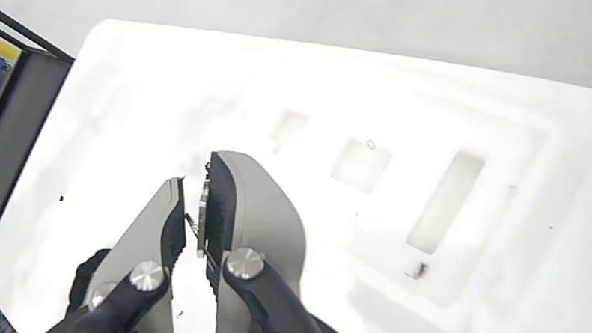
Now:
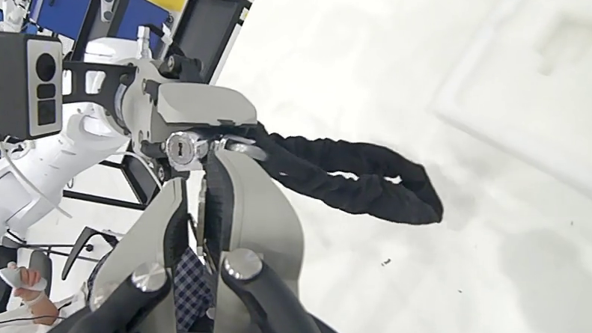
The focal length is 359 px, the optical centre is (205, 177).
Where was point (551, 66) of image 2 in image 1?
[280, 148]
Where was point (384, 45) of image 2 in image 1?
[175, 121]
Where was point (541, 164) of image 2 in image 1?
hidden
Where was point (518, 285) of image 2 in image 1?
hidden
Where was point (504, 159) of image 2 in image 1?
hidden
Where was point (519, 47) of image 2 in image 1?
[259, 132]
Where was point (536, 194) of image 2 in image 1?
hidden
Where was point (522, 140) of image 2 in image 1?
hidden
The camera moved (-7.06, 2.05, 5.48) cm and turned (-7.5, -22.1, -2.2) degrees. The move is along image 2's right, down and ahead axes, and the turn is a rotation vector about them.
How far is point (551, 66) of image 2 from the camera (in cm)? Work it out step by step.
Same point in image 1: (280, 148)
Lens distortion: too large to triangulate
Estimated depth ≈ 29.4 cm
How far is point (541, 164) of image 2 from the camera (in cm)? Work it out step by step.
Same point in image 1: hidden, so can't triangulate
Estimated depth ≈ 29.8 cm
